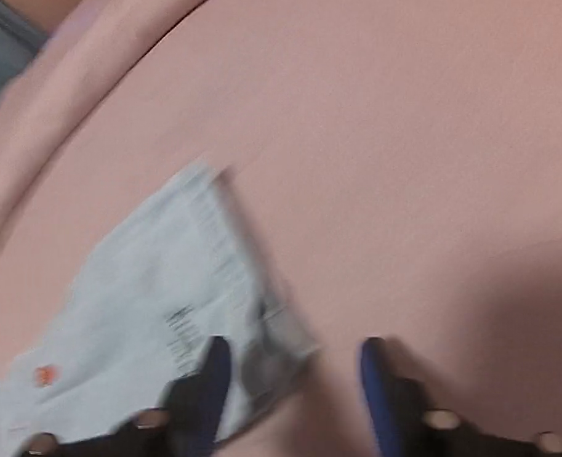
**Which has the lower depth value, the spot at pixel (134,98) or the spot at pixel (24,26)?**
The spot at pixel (134,98)

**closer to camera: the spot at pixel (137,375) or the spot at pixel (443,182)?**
The spot at pixel (443,182)

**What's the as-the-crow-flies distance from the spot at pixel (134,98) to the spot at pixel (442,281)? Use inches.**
About 16.0 inches

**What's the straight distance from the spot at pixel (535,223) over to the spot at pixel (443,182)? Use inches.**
About 1.7 inches

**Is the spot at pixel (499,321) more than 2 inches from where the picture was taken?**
Yes

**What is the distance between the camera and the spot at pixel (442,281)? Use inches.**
About 5.2 inches

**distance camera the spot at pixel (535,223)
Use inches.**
About 4.7 inches

